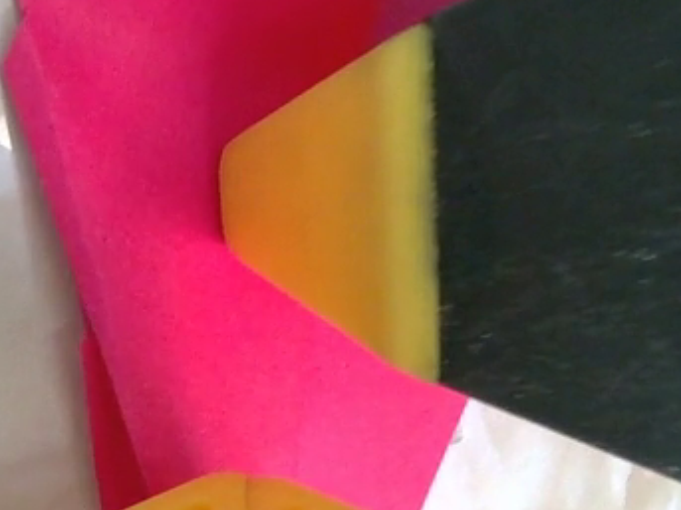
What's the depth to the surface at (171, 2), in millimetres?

Around 99 millimetres

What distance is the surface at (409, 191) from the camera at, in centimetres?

Around 7.2 centimetres

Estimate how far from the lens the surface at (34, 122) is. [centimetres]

Around 8.8 centimetres

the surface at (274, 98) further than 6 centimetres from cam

Yep

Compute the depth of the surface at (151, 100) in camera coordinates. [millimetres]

Around 98 millimetres

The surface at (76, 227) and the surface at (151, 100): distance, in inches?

Around 0.8 inches

